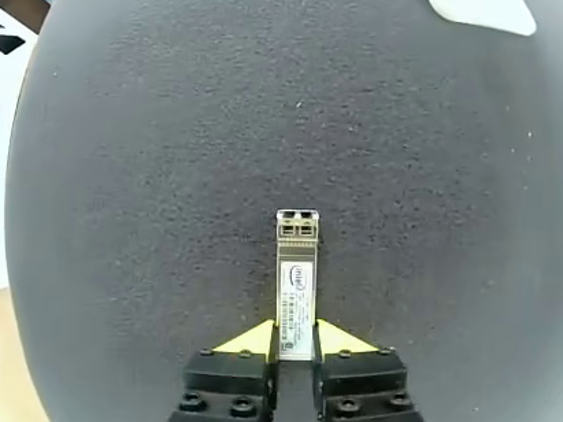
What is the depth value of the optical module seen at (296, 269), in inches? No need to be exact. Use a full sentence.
The optical module seen at (296, 269) sits 4 in from the camera.
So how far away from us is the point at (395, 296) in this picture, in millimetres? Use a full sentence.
Seen from the camera, the point at (395, 296) lies at a depth of 104 mm.
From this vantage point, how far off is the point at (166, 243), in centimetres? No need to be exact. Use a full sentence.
The point at (166, 243) lies at roughly 11 cm from the camera.
